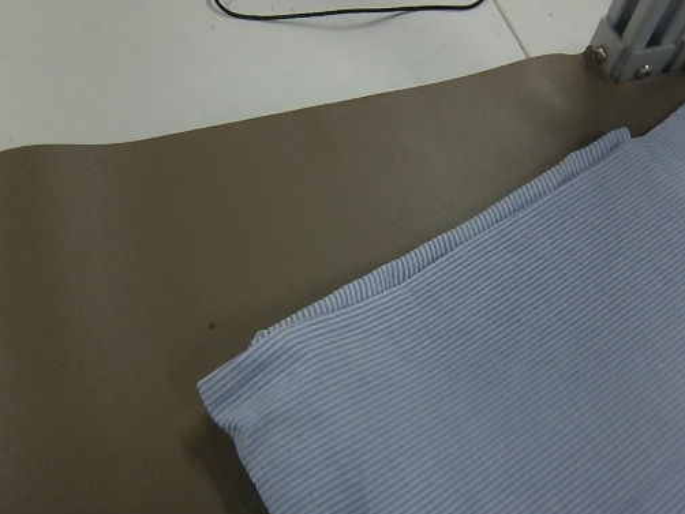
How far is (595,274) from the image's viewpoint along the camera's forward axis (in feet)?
0.986

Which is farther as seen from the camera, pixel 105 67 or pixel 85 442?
pixel 105 67

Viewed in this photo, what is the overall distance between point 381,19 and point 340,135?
24.8 centimetres

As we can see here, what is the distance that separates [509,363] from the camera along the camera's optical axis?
0.277m

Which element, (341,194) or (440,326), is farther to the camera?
(341,194)

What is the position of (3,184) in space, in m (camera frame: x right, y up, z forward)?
(-0.167, 0.035, 0.321)

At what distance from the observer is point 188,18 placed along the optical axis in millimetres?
544

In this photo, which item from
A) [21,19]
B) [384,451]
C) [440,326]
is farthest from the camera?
[21,19]

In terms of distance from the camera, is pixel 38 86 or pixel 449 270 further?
pixel 38 86

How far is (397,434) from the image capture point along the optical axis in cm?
26.2

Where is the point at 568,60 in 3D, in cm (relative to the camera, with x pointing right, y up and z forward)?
(13.2, 11.5, 36.8)

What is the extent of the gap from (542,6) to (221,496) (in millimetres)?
494

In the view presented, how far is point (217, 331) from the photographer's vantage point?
28.6 centimetres

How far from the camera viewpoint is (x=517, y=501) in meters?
0.248

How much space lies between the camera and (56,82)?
50.4cm

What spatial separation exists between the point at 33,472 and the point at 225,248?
12.4 cm

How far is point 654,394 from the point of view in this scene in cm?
27.0

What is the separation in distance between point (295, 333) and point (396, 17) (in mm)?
368

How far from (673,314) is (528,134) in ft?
0.398

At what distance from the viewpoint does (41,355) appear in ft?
0.916

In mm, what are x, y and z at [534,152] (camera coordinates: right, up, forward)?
(103, 57, 340)

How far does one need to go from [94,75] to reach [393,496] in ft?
1.347

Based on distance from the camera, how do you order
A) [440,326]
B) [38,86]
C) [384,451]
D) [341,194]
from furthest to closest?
[38,86] → [341,194] → [440,326] → [384,451]
